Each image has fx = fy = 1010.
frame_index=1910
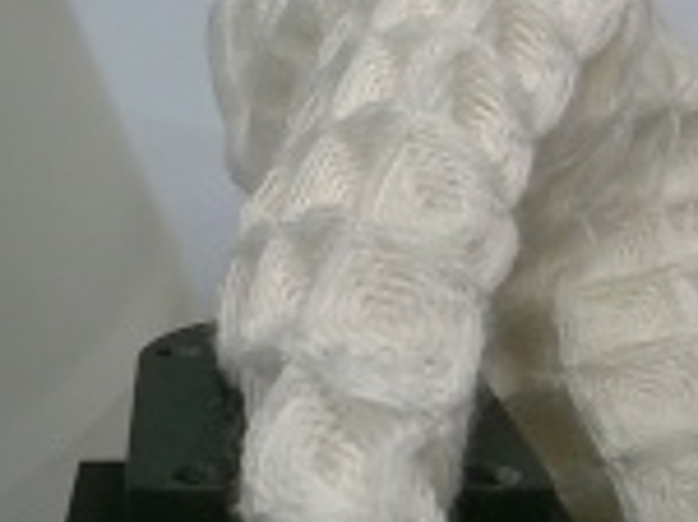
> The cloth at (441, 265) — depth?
7.9 centimeters
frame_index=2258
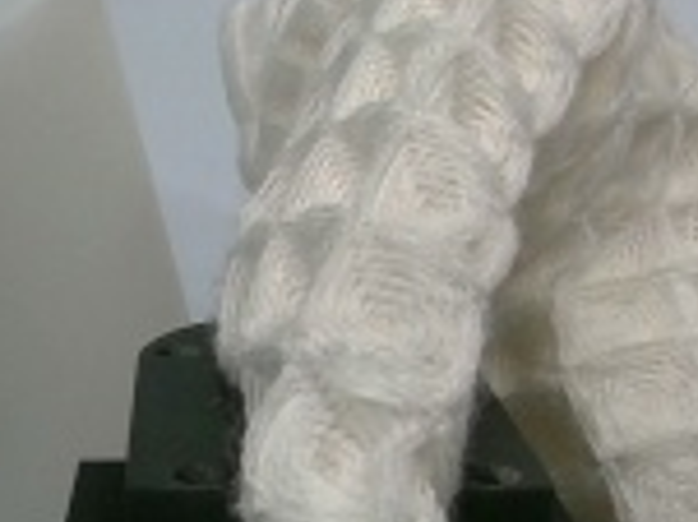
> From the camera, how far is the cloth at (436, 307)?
7.7 centimeters
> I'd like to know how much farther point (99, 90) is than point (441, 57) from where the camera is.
4.5 centimeters
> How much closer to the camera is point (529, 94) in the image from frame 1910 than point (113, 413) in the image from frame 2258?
5.5 centimeters
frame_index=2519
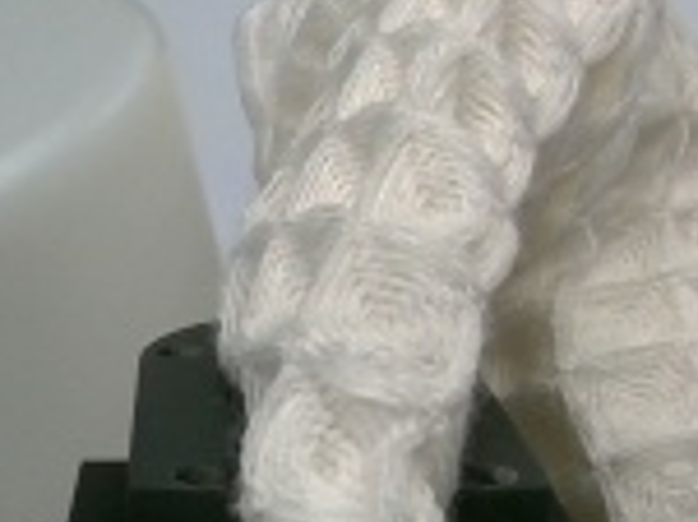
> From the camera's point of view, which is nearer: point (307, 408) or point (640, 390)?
point (307, 408)
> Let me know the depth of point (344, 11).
9.8 centimeters
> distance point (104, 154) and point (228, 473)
5.5 centimeters
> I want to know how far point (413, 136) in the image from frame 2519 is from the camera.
8.3 centimeters
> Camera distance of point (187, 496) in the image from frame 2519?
7.5 centimeters
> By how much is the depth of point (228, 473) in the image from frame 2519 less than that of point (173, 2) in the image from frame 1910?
30.5 centimeters
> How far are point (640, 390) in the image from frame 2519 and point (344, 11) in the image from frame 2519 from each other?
4.8 centimeters
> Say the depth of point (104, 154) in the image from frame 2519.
12.1 centimeters
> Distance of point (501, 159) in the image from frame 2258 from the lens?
8.4 centimeters
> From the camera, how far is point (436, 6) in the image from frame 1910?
9.2 centimeters
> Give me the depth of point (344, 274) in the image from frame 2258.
7.6 centimeters
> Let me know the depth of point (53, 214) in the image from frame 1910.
12.9 centimeters
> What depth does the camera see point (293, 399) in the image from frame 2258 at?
7.3 centimeters
